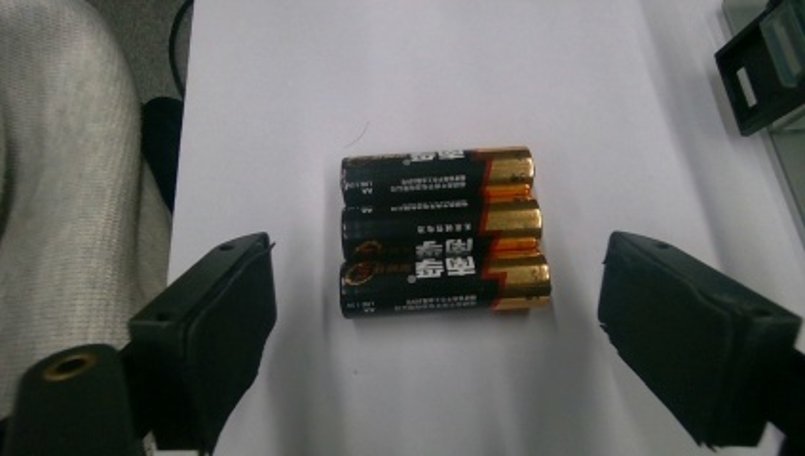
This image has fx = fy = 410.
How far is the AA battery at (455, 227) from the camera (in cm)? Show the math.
True size ≈ 4.8 cm
Edge pixels: (341, 234), (541, 223)
Size in pixels = √((541 − 341)² + (234 − 223)²) = 200 px
Depth = focal length × true size / size in pixels = 410 × 4.8 / 200 = 9.8 cm
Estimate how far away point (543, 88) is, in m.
0.127
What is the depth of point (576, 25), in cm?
13.4
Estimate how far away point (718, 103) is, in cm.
12.4
